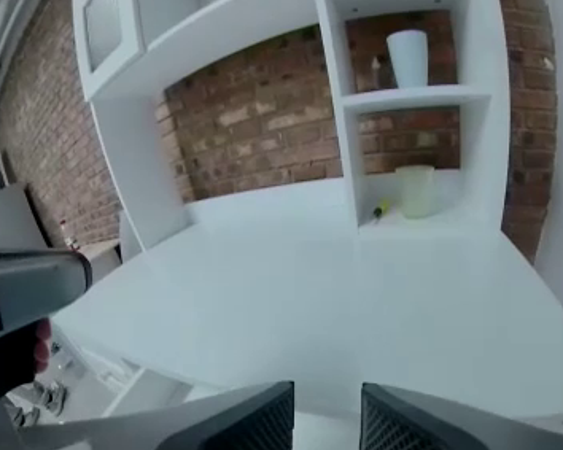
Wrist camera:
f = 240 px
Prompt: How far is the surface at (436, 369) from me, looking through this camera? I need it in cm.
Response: 15.8 cm.

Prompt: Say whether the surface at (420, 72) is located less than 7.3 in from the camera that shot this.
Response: No.

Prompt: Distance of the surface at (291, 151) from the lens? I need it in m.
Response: 0.809 m.

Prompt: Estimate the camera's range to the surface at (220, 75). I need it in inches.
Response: 31.8 in.

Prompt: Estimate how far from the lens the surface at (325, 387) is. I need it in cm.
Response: 18.1 cm.

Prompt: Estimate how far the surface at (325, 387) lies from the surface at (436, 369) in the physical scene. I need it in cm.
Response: 10.4 cm.

